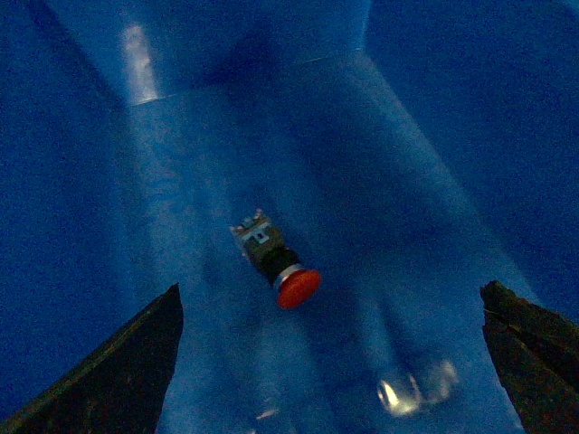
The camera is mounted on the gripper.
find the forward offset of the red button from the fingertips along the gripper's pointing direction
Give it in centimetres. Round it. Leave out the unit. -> 12
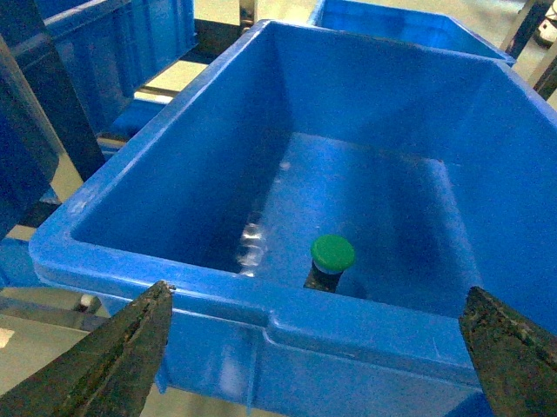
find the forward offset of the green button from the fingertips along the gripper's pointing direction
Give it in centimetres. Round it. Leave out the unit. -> 16
